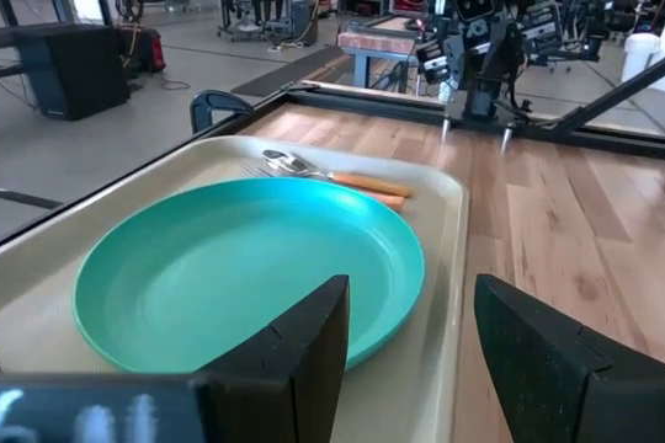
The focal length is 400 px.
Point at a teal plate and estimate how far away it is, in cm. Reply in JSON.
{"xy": [212, 260], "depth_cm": 34.2}
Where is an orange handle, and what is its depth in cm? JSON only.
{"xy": [371, 183], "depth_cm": 48.0}
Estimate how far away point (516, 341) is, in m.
0.080
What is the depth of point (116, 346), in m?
0.241
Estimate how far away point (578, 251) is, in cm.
41.2
